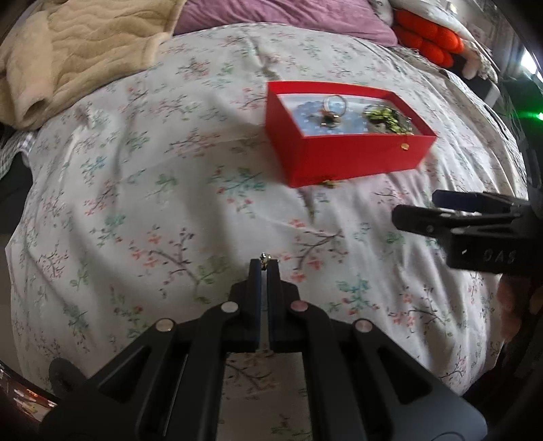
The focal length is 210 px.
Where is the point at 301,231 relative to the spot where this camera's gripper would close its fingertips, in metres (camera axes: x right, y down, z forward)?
(0.030, -0.021, 0.029)

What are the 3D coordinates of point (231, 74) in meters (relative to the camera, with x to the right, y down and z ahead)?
(-0.051, -0.225, 0.279)

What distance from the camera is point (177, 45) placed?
28.9 cm

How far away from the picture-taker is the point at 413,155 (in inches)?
7.10

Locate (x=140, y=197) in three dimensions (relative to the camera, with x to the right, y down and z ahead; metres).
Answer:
(-0.114, -0.016, 0.170)

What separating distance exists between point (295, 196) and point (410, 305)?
0.454ft

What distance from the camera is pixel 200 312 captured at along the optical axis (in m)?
0.125

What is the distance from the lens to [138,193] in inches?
6.75

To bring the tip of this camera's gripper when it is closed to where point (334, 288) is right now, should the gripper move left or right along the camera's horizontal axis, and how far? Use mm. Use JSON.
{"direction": "right", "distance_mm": 52}

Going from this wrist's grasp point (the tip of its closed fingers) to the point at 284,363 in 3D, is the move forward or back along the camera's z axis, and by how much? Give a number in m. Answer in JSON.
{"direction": "back", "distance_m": 0.023}

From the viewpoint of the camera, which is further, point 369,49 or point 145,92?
point 369,49

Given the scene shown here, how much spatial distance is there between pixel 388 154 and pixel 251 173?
0.133m

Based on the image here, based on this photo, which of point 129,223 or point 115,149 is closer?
point 129,223

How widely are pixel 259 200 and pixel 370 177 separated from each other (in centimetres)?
12.0

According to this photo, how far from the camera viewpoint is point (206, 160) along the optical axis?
0.592 ft

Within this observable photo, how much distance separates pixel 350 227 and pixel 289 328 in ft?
0.402

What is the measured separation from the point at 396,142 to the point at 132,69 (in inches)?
16.44

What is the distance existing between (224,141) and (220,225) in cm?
8.8

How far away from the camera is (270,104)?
0.182 m

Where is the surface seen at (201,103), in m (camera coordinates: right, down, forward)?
(-0.078, -0.140, 0.229)

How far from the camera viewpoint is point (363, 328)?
0.058m

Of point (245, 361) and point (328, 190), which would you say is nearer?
point (245, 361)

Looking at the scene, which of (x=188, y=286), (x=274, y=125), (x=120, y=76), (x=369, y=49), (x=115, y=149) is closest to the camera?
(x=188, y=286)

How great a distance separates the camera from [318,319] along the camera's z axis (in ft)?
0.212

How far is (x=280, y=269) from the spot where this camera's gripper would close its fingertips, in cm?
1.8

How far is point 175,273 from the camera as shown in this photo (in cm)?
13.8

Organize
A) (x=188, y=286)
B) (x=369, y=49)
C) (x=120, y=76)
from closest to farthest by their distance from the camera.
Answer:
(x=188, y=286) → (x=120, y=76) → (x=369, y=49)
